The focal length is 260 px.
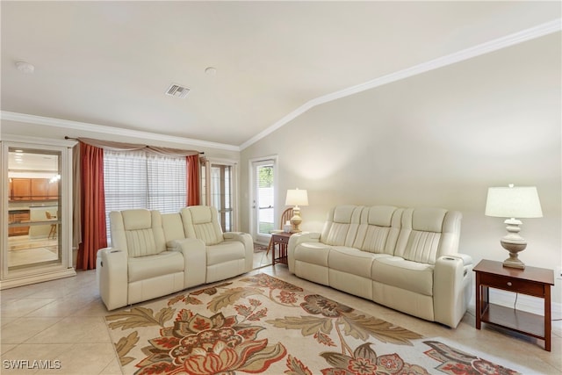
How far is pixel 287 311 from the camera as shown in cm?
273

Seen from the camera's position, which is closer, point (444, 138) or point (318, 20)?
point (318, 20)

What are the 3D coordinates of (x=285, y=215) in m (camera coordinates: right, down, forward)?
(0.10, 0.56, 5.20)

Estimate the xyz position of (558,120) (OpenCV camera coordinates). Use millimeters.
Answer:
(2682, -644, 2516)

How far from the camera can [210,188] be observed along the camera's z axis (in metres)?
5.73

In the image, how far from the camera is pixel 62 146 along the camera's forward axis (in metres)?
3.69

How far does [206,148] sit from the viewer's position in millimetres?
5828

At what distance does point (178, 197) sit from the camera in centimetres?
540

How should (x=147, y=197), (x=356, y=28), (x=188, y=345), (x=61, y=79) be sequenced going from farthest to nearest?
(x=147, y=197) > (x=61, y=79) > (x=356, y=28) > (x=188, y=345)

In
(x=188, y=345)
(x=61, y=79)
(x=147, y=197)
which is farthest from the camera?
(x=147, y=197)

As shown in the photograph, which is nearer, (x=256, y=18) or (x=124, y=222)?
(x=256, y=18)

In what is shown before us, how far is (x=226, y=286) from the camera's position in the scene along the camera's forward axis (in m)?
3.43

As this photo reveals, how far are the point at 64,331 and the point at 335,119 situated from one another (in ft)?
14.0

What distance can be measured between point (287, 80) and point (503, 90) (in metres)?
2.54

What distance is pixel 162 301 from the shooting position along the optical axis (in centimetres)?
300

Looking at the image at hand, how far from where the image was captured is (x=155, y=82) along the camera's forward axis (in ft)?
11.3

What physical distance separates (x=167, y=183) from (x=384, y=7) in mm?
4583

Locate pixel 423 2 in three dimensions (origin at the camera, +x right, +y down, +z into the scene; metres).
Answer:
(1.24, -1.61, 2.26)

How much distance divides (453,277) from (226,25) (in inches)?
125

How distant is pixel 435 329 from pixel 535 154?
2024 mm

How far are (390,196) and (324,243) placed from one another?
1.17 m

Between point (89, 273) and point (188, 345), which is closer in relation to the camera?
point (188, 345)

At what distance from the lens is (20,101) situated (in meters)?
3.39
